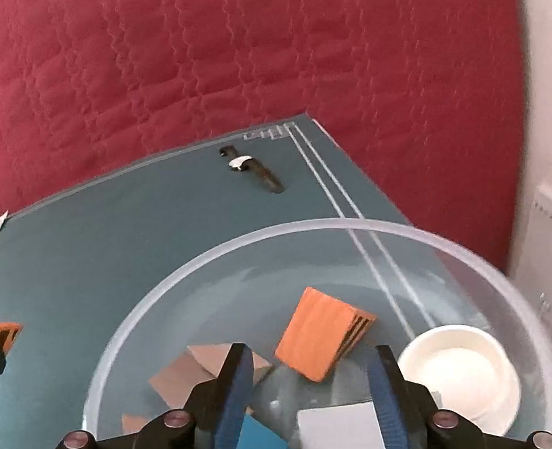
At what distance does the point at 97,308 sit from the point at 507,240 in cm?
92.5

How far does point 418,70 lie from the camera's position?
56.3 centimetres

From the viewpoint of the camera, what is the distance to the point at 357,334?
0.569 feet

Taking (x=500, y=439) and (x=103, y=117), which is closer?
(x=500, y=439)

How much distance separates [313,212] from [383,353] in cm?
21.3

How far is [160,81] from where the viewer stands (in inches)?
21.36

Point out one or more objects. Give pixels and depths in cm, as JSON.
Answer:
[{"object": "small white dish", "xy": [461, 375], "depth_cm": 12.7}]

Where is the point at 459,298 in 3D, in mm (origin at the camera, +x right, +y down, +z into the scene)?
(104, 40, 174)

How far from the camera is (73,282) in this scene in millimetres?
304

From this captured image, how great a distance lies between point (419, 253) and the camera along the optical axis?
0.20 m

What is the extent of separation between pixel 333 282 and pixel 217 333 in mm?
81

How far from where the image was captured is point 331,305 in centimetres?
17.1

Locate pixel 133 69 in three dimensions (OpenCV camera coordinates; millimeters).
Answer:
(-249, -272, 524)

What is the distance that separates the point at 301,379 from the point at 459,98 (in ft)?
2.11

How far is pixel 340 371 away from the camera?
0.17m

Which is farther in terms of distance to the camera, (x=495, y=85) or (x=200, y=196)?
(x=495, y=85)

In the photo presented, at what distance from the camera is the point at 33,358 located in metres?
0.22

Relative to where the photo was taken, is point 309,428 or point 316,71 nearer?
point 309,428
